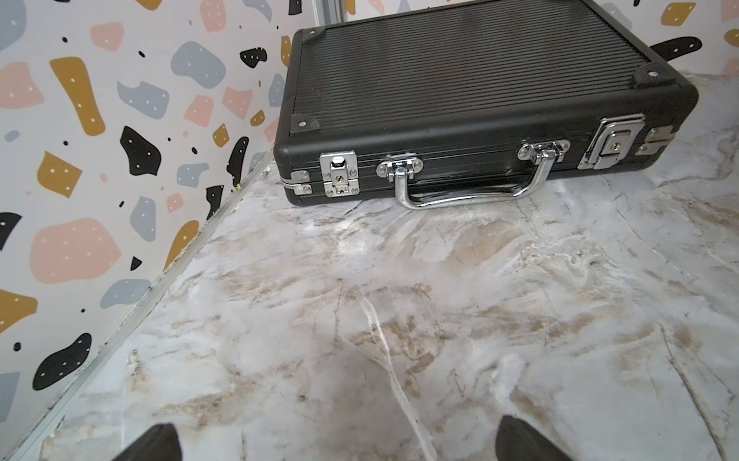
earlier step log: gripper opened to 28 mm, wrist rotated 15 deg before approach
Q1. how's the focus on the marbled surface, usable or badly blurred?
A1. usable, reasonably sharp

Q2. Distance, the briefcase at column 460, row 77 to pixel column 360, row 148, in millimeters?
A2. 104 mm

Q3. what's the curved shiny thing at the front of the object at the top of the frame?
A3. a metal carry handle

Q4. distance from camera to pixel column 434, row 340, in millimeters?
A4. 213 mm

Q5. How far back from the lens is pixel column 360, row 148, in millimeters?
A5. 249 mm

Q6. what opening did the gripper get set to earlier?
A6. The gripper was opened to 28 mm.

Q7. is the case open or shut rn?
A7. shut

Q8. Could you estimate how far pixel column 719, row 23 is from the camera, in millimeters?
A8. 356 mm

